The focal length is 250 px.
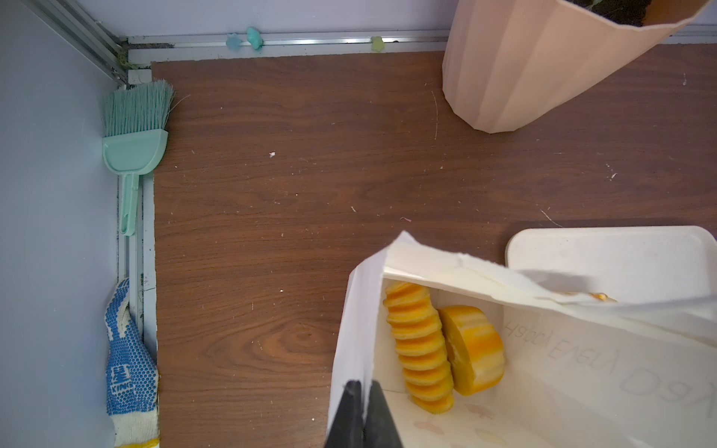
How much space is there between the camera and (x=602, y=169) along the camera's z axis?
37.3cm

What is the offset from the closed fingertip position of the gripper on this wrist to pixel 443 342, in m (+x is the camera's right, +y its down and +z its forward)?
(0.079, 0.041, 0.139)

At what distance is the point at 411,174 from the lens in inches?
14.35

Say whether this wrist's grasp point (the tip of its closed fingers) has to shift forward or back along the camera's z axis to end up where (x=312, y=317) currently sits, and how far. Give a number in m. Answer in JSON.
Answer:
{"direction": "forward", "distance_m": 0.238}

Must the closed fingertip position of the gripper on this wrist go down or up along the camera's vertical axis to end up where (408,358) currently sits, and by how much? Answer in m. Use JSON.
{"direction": "down", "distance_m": 0.055}

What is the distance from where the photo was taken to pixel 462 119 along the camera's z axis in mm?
376

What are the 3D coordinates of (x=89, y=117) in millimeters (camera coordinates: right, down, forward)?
(-367, -154, 342)

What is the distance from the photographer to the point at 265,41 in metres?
0.385

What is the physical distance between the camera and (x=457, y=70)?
0.312 meters

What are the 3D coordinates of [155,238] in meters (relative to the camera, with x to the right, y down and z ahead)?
(-0.276, 0.002, 0.342)

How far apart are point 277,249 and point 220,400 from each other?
19.1cm

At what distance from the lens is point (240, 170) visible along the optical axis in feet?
1.172

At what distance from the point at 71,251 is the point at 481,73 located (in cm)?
52.8

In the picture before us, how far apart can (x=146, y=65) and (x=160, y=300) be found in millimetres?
327

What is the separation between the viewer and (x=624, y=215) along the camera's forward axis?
36.4 cm

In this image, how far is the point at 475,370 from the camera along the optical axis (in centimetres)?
22.4

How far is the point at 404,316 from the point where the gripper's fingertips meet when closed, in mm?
145

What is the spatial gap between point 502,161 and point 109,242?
1.897ft

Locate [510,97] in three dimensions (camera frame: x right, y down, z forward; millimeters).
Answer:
(170, -147, 281)

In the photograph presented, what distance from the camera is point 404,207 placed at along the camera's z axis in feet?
1.173

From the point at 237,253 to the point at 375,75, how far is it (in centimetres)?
32.0

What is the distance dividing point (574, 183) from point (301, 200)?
15.79 inches
